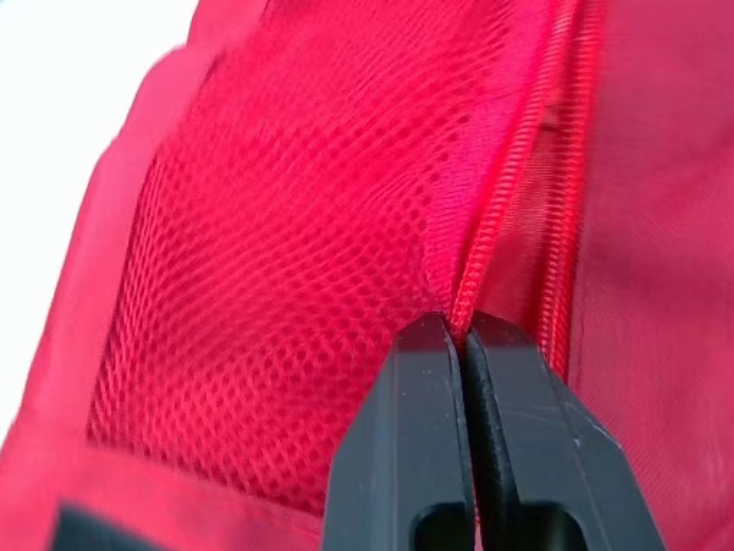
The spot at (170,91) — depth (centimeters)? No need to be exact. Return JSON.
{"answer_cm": 18}

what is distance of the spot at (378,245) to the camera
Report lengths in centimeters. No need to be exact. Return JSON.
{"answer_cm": 12}

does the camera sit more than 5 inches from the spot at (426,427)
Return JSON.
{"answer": false}

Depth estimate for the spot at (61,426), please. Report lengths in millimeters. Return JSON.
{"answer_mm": 146}

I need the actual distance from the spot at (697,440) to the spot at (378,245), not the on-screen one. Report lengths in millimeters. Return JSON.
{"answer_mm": 73}

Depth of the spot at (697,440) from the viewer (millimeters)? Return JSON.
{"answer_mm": 105}

